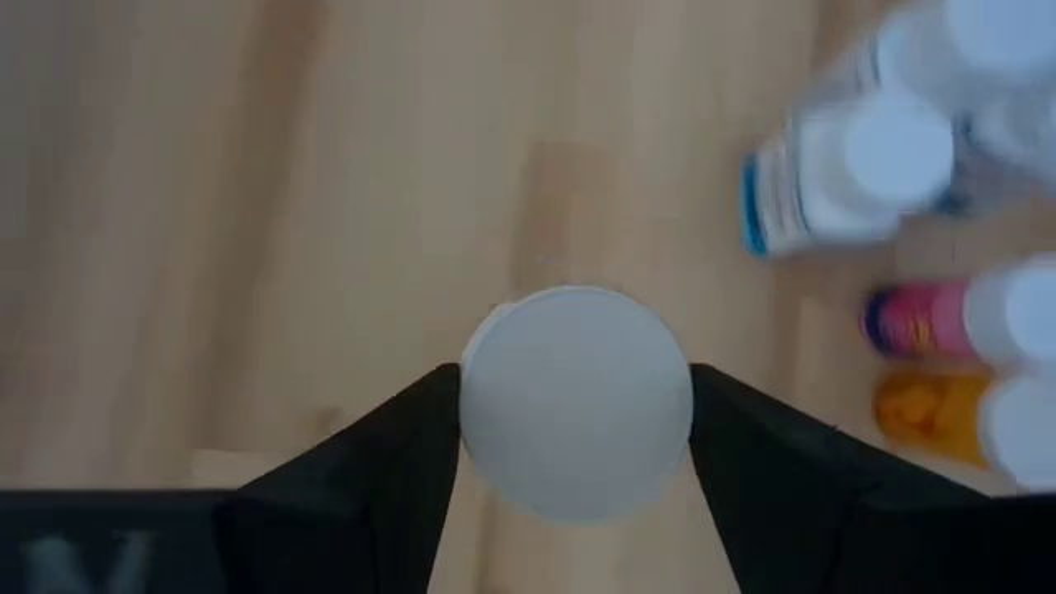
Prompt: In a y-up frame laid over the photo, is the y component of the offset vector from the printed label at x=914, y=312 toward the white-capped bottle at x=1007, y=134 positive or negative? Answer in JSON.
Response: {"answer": "positive"}

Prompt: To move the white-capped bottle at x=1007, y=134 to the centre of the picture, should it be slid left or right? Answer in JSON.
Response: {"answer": "left"}

